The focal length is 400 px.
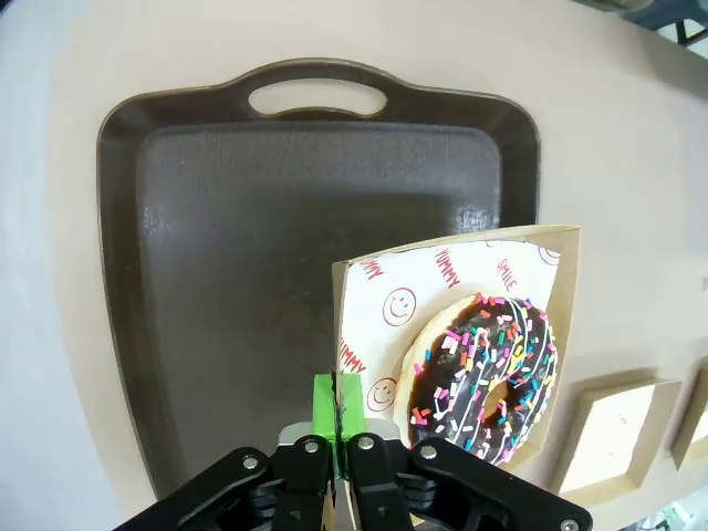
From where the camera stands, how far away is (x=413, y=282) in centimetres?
16.2

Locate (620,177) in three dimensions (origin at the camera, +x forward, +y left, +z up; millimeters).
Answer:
(279, -232, 81)

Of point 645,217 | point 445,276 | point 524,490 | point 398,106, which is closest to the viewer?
point 524,490

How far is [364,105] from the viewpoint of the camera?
25.0 cm

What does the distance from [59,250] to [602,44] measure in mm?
474

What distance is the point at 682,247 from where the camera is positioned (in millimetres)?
300

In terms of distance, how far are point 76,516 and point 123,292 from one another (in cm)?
28.3

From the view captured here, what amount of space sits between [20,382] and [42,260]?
0.12 meters

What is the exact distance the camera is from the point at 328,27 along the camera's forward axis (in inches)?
9.45

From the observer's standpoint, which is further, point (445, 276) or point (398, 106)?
point (398, 106)

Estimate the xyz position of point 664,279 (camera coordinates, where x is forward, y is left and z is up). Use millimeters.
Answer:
(304, -308, -6)

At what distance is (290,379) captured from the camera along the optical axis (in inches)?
11.15

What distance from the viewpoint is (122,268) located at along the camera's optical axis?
0.835 feet

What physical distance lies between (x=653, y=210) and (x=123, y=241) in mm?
439

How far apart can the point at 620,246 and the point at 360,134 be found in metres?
0.24

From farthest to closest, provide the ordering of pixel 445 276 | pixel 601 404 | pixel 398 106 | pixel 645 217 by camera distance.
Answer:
pixel 601 404
pixel 645 217
pixel 398 106
pixel 445 276

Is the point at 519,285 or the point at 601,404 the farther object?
the point at 601,404

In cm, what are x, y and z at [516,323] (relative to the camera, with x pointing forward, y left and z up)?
(16.7, -7.5, -2.2)

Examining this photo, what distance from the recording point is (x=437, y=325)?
160 mm

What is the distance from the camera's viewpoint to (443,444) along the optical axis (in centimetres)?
9.8

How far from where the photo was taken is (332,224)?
0.860 feet

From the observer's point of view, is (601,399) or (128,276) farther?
(601,399)

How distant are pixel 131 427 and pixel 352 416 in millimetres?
263
